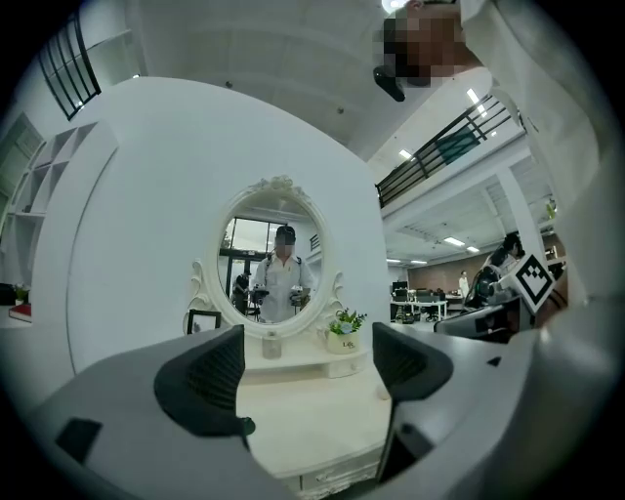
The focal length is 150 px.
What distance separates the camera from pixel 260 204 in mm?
658

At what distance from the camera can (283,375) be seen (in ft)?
1.50

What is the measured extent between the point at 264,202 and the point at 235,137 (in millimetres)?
499

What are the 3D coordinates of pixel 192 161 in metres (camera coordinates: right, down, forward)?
(-0.603, -0.458, 0.557)

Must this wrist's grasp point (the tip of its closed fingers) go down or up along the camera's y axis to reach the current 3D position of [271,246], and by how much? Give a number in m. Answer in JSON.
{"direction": "up", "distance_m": 0.076}

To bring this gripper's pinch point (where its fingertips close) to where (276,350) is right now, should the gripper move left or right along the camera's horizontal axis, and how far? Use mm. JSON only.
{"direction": "left", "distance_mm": 126}

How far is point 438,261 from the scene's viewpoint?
4.85 m

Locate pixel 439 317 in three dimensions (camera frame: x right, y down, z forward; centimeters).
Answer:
(455.6, 236.5, 400.4)

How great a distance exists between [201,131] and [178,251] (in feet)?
2.54

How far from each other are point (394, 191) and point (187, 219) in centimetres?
395.8

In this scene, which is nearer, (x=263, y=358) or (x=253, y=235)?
(x=263, y=358)

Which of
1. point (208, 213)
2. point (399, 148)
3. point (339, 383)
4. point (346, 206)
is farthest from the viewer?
point (399, 148)

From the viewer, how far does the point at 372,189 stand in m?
1.03

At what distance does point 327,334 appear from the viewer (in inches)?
23.12

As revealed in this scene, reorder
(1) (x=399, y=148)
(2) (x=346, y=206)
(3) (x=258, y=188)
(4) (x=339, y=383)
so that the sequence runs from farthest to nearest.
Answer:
(1) (x=399, y=148), (2) (x=346, y=206), (3) (x=258, y=188), (4) (x=339, y=383)

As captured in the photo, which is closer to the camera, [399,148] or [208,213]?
[208,213]

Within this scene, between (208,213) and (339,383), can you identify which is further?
(208,213)

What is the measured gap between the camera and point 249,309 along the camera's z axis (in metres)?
0.54

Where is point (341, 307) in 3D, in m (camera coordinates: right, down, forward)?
(0.135, 0.256, 0.647)

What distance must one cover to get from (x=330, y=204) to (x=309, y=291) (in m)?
0.48

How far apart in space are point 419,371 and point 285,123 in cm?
132.2

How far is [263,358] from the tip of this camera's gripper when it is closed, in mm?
478

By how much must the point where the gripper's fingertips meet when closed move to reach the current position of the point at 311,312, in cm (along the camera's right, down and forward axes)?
(-1.1, 19.9, 47.8)

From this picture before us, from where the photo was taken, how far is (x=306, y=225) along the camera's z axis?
2.372 feet

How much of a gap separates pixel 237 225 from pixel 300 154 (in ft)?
1.95

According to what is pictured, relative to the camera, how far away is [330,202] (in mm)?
802

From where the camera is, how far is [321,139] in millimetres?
964
